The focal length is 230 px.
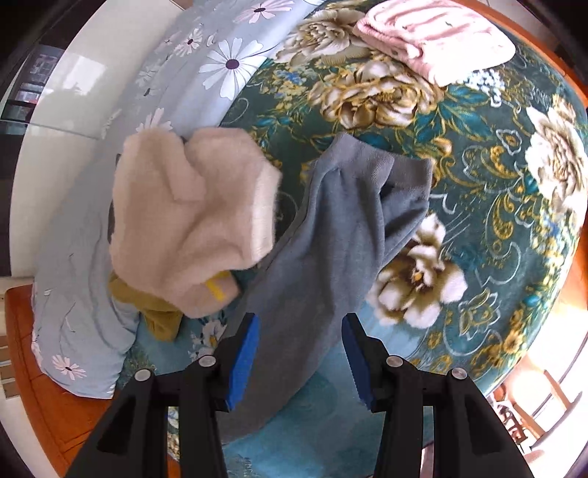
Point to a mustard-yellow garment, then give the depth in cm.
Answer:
(154, 309), 37.1 cm

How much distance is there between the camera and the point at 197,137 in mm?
353

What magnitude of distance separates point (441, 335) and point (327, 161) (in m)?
0.309

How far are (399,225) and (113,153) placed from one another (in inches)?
35.69

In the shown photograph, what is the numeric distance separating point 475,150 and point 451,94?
11.5 cm

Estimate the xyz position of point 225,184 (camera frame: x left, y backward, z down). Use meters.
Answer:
(0.117, -0.349, -0.116)

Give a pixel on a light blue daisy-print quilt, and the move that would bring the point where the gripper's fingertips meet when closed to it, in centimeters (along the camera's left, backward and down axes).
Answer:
(206, 74), offset (21.0, -24.1, -45.7)

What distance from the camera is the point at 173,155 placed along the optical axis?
339 mm

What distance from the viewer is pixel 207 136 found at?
35.3cm

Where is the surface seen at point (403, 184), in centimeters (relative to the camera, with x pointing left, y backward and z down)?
(-14.8, -27.7, -9.7)

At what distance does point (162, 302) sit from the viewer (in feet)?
1.209

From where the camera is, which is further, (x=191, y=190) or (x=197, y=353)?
(x=197, y=353)

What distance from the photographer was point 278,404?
1.202 feet

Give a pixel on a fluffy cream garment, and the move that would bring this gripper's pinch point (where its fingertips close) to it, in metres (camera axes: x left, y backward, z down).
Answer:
(191, 220), offset (0.181, -0.228, -0.095)

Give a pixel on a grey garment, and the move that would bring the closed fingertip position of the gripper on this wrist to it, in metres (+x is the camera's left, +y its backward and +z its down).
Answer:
[330, 235], offset (-0.047, -0.185, -0.063)

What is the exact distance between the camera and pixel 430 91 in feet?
0.859

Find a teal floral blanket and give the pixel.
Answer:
(477,191)

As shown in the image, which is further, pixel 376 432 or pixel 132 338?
pixel 132 338

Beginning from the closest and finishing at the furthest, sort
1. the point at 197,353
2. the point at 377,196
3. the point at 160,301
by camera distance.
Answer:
the point at 377,196 < the point at 160,301 < the point at 197,353

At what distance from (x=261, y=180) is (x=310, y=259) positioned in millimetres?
144

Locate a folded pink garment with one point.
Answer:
(434,44)

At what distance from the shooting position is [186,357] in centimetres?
48.6

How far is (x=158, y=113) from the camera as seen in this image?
0.440m
